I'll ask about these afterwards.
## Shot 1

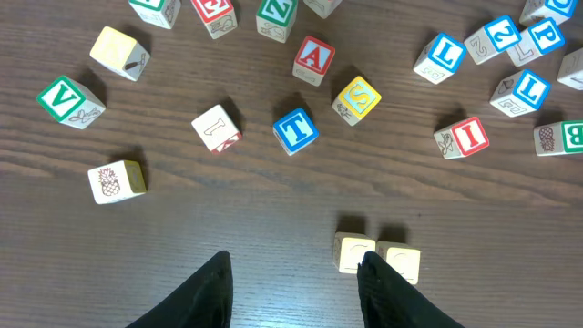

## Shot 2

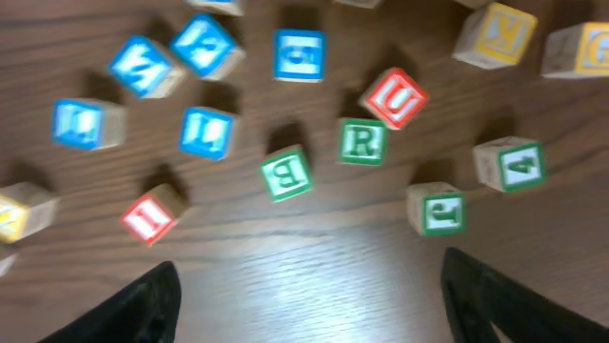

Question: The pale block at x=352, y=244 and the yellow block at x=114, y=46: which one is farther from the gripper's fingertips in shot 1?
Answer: yellow block

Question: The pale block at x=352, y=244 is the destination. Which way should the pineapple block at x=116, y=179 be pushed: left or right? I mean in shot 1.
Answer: right

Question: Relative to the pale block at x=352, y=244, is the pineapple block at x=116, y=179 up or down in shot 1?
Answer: up

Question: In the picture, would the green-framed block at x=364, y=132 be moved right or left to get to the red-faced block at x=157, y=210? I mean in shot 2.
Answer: left

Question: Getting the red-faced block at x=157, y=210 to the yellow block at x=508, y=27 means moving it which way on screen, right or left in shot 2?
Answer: right

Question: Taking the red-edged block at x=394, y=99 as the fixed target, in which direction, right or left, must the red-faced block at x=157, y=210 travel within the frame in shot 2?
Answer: right

